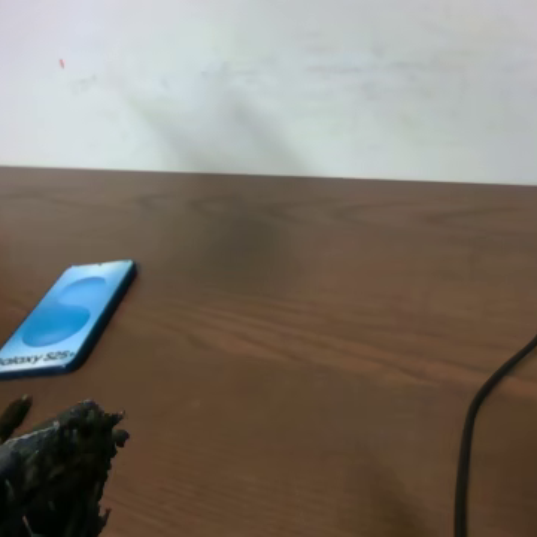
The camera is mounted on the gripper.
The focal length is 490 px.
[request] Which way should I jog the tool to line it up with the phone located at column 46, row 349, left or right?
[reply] I'd say left.
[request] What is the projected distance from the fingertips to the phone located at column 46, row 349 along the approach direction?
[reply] About 9.7 inches, forward only.
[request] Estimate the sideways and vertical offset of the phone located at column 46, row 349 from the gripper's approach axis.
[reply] Move 9.2 inches to the left and 5.8 inches down.
